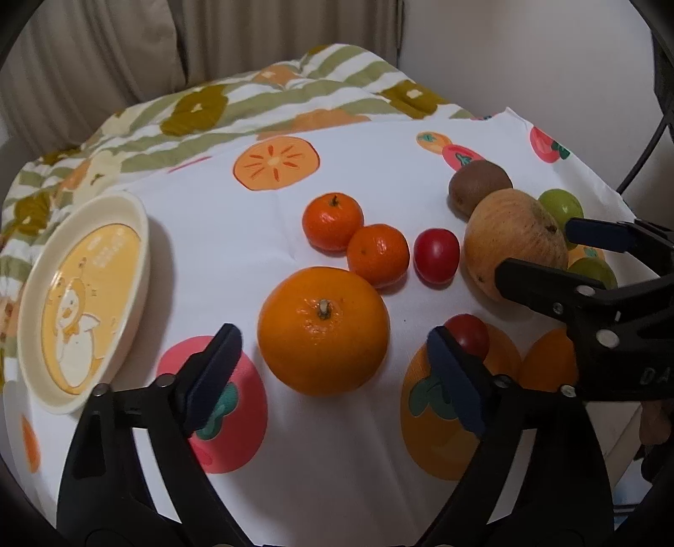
width across the large orange located at (323, 330) (inches): 2.2
less depth (the white fruit-print cloth located at (379, 168) vs the large orange located at (323, 330)): large orange
